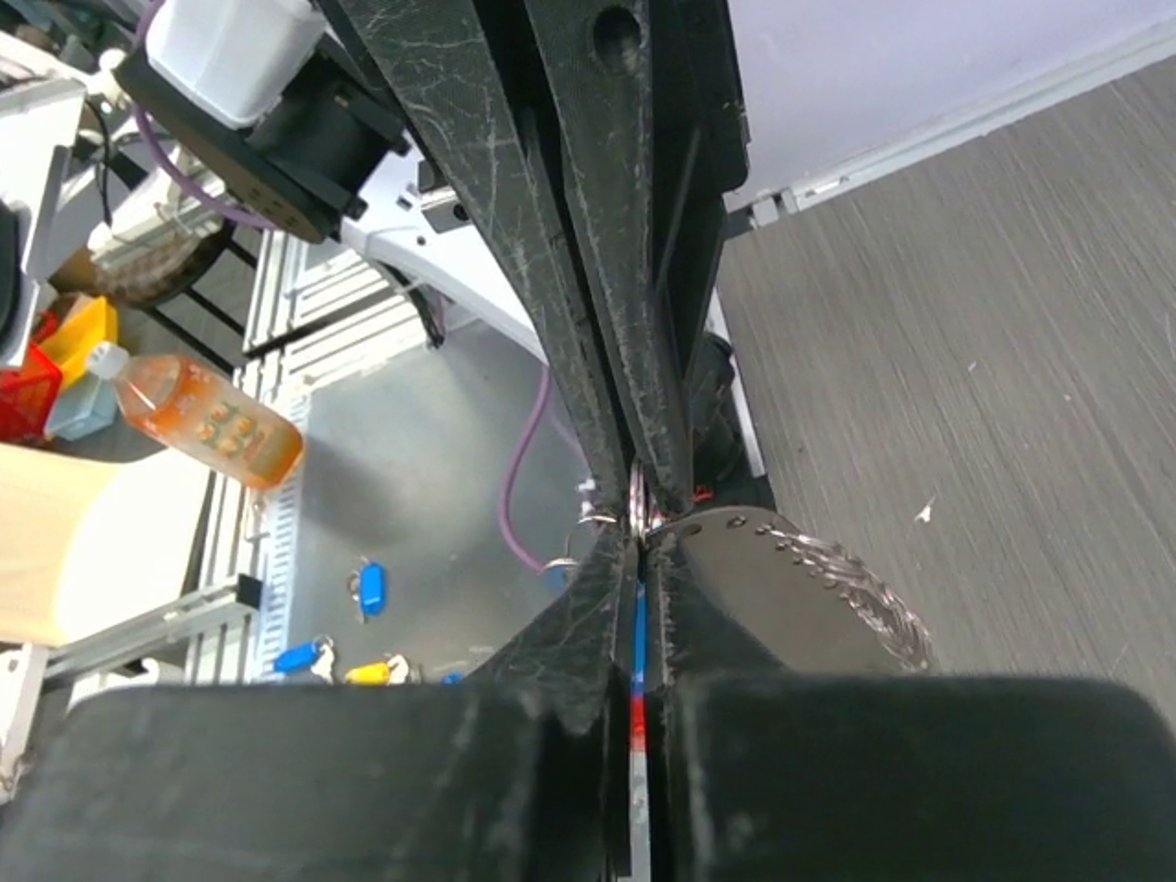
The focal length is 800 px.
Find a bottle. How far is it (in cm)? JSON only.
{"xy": [184, 405], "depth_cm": 71.3}
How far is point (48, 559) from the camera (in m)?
1.52
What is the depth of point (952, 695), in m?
0.04
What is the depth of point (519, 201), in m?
0.13
